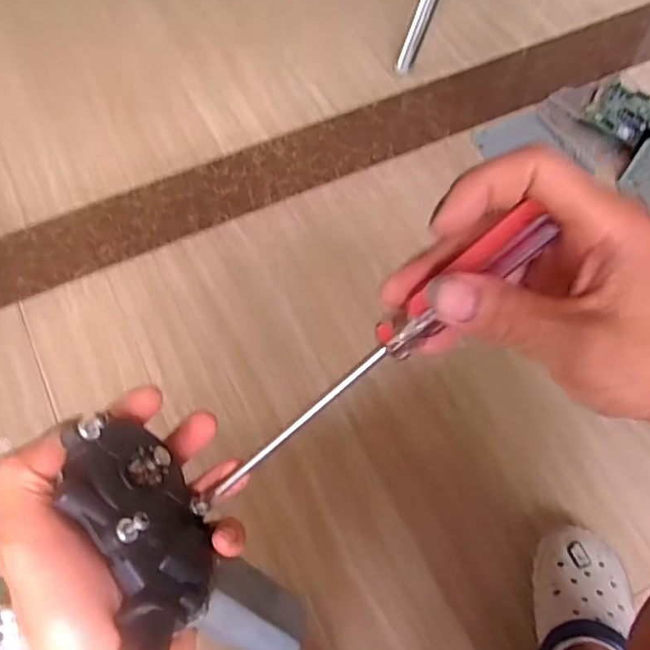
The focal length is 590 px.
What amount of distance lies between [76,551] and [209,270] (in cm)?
75.5

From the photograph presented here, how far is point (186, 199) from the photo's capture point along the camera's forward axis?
1.043 m

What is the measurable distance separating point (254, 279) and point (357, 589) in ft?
1.603

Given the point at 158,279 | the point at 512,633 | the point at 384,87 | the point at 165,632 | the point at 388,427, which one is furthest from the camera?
the point at 384,87

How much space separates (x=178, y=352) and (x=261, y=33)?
0.719 meters

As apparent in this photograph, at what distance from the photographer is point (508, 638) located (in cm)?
68.1

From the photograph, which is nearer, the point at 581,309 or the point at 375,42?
the point at 581,309

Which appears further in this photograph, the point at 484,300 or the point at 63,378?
the point at 63,378

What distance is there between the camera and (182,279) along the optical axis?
0.949 m

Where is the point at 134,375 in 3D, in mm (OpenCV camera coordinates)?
(-279, 75, 862)

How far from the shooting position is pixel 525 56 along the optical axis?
1224 millimetres

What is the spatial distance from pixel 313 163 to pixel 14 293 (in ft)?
1.778

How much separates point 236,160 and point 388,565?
0.731m

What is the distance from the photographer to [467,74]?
1142mm

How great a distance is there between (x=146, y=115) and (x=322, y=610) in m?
0.902

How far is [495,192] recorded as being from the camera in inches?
9.29

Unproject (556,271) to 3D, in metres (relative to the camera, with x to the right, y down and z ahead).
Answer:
(0.100, -0.022, 0.261)

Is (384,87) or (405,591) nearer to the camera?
(405,591)

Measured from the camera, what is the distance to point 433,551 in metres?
0.746

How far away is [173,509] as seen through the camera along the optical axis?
0.271 meters

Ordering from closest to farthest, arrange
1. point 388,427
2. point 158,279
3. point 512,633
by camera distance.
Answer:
1. point 512,633
2. point 388,427
3. point 158,279

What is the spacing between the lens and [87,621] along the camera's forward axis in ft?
0.735

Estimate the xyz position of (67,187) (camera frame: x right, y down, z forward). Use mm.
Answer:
(-447, -234, 1059)
